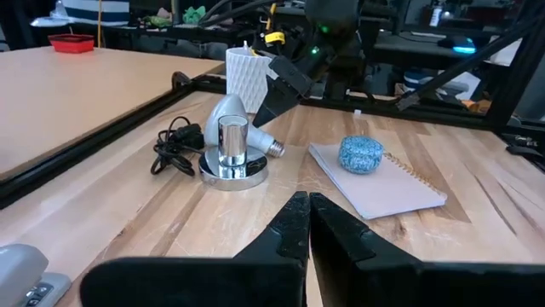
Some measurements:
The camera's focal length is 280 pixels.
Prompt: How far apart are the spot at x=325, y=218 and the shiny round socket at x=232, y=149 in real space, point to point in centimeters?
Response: 29.4 centimetres

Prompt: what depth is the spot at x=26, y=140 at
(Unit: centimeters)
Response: 44.4 centimetres

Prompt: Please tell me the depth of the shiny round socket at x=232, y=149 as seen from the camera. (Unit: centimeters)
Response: 36.3 centimetres

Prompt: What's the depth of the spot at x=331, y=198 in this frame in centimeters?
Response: 36.5 centimetres

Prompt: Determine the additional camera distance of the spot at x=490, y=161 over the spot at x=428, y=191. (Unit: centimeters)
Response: 10.9 centimetres

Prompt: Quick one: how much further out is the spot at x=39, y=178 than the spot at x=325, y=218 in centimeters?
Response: 26.0 centimetres

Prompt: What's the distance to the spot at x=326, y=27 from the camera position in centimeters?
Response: 33.1 centimetres

